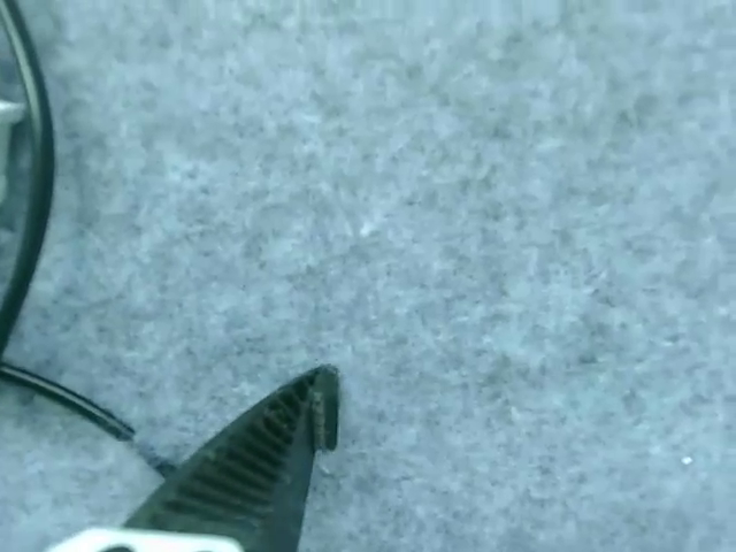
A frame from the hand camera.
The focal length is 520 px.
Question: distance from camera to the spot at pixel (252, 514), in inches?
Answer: 3.2 in

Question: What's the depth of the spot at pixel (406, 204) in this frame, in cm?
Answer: 11.4 cm

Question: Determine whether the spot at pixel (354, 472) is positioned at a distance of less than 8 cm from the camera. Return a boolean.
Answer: false

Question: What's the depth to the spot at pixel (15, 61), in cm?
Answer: 10.5 cm

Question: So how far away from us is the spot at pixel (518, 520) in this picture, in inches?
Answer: 4.9 in

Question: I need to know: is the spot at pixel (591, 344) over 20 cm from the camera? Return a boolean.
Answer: false

